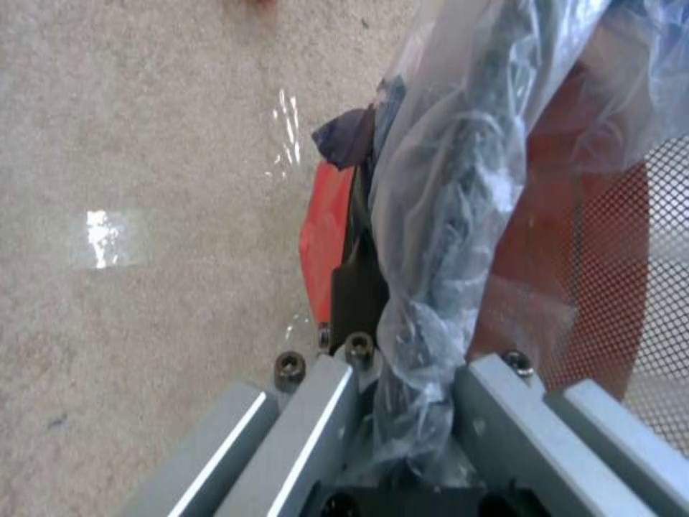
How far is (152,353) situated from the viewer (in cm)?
36.6

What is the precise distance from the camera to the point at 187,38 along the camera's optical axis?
1.237ft

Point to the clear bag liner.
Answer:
(430, 236)

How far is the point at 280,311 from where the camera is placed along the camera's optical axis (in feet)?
1.362

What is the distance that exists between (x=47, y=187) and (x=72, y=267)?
61 mm

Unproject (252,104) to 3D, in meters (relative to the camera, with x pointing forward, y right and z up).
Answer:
(0.403, -0.106, 0.130)

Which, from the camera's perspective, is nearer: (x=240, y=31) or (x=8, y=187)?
(x=8, y=187)

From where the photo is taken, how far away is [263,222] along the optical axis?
0.408 metres

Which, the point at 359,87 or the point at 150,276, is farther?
the point at 359,87

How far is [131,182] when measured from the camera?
0.358 metres

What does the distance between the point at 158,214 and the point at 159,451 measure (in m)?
0.189

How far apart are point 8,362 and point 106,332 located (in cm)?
7.9

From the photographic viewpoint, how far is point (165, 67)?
369mm

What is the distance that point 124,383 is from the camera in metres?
0.356

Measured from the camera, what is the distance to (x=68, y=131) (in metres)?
0.338

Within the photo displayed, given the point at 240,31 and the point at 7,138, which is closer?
the point at 7,138

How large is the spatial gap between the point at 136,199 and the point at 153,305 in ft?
0.279

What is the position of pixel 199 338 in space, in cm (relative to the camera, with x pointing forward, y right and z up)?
(38.2, -16.0, -7.0)
